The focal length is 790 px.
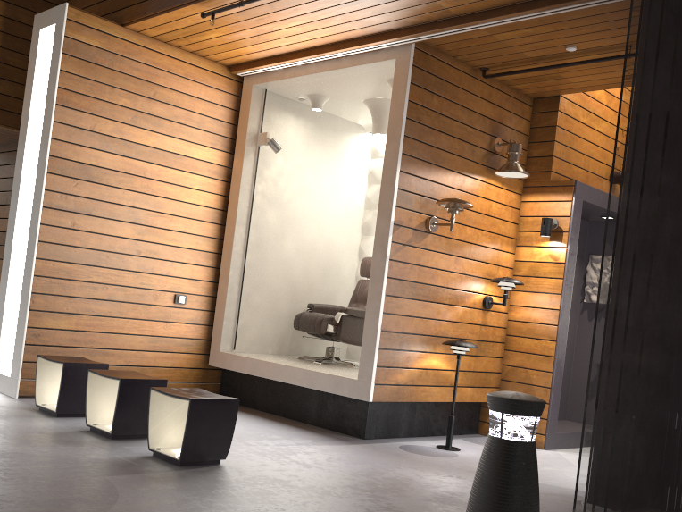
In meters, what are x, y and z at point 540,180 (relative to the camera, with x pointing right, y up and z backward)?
(1.76, 0.67, -7.06)

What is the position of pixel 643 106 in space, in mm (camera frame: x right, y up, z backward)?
(1358, 668, -3610)

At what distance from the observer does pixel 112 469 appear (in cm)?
408

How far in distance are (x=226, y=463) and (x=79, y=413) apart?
58.4 inches

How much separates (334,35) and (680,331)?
360cm

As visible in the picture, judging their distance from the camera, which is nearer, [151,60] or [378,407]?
[378,407]

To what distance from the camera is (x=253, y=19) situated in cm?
603

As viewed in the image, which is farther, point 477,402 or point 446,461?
point 477,402

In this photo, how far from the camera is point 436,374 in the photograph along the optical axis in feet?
21.0

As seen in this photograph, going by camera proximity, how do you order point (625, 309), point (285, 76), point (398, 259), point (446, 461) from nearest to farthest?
point (625, 309) → point (446, 461) → point (398, 259) → point (285, 76)

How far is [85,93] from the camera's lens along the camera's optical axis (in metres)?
6.33

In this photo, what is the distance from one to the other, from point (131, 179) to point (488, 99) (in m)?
3.07

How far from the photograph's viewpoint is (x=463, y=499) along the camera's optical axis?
4.40m

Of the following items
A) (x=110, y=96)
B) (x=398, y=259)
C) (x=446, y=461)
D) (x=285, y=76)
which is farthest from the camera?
(x=285, y=76)

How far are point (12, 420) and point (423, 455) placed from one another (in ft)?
9.29

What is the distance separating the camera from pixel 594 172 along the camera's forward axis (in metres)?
7.55

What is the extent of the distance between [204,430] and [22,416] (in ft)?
5.41

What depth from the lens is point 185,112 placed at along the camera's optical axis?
7.01 m

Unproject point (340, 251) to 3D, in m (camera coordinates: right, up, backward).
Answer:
(-0.01, 0.04, -8.20)

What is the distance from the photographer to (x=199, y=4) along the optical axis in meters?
5.86

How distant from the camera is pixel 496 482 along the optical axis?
3486mm

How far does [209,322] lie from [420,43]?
310 centimetres

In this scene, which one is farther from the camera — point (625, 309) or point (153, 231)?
point (153, 231)
